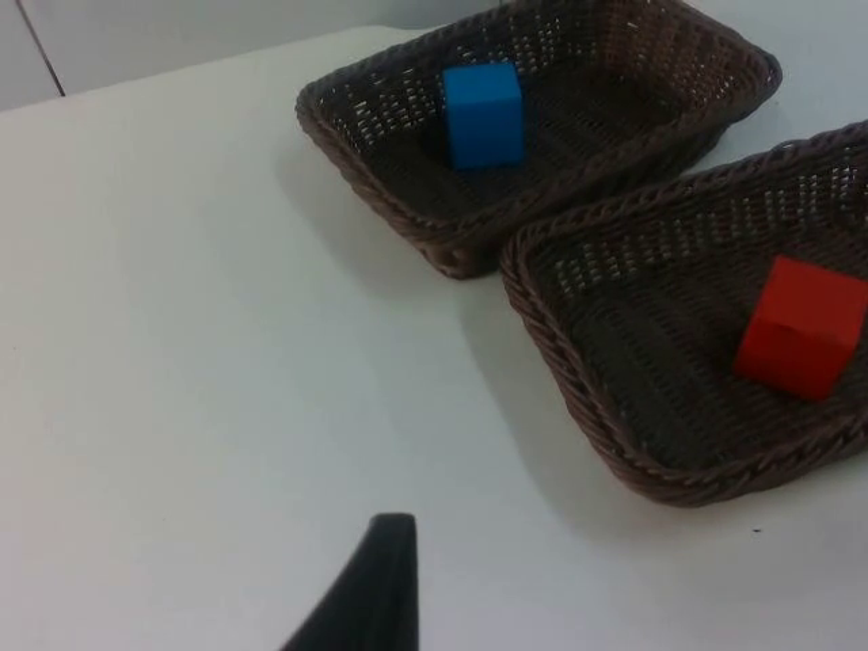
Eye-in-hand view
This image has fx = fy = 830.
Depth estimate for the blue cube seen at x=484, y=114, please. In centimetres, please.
about 54.8 cm
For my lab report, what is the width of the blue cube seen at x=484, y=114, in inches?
about 2.0 in
